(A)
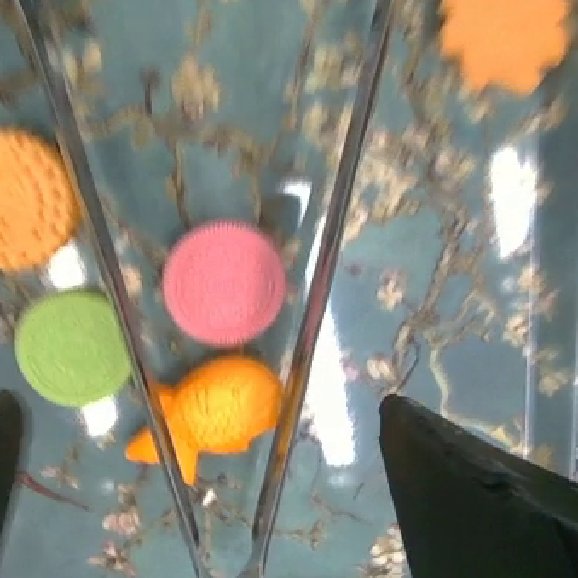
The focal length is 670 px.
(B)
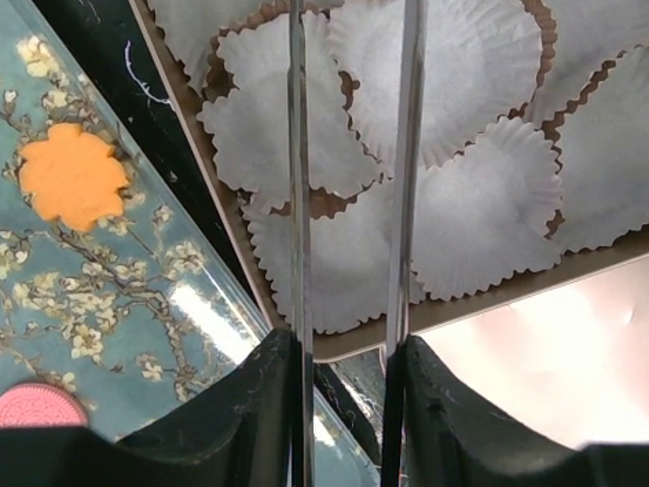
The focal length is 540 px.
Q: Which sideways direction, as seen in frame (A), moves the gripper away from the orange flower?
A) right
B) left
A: B
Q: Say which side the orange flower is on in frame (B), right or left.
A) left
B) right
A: A
